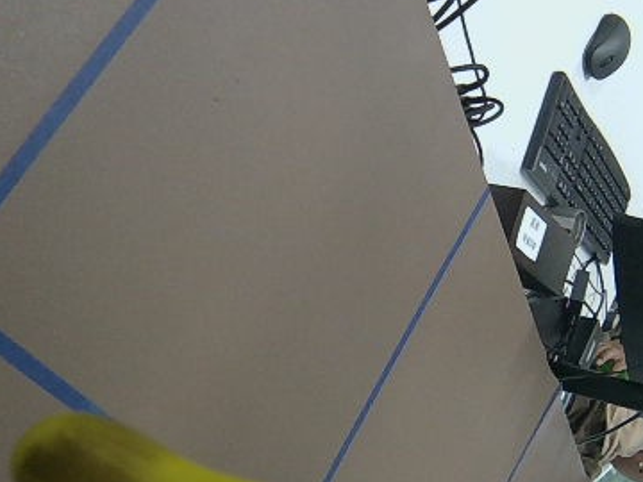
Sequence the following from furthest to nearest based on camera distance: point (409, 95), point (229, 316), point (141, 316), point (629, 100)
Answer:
point (629, 100)
point (409, 95)
point (229, 316)
point (141, 316)

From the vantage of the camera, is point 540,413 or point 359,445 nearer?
point 359,445

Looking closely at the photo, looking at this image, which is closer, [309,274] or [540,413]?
[309,274]

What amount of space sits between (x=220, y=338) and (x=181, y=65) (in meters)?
0.173

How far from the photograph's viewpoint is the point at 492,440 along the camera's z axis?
950 millimetres

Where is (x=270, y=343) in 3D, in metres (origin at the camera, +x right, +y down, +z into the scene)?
(-0.036, 0.072, 0.576)

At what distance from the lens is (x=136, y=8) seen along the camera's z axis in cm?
43.2

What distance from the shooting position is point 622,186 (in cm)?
142.2

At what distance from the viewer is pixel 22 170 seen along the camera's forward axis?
1.298 ft

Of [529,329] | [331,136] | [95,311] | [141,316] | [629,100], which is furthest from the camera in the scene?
[629,100]

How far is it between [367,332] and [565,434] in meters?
0.621

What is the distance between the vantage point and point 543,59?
1090 mm

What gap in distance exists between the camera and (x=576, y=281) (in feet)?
4.239

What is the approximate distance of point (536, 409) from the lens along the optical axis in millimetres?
1055

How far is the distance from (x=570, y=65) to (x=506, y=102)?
0.633ft

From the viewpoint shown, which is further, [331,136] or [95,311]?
[331,136]

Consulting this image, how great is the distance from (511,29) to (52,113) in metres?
0.720

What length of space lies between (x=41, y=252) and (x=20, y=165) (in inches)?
1.77

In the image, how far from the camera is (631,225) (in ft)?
3.378

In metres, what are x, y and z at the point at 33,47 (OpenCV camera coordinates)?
(-0.133, -0.089, 0.389)

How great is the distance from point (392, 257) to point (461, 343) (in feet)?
0.615

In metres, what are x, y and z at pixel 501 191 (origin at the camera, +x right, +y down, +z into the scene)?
(0.213, -0.058, 0.998)

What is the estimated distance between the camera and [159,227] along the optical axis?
47.2 cm
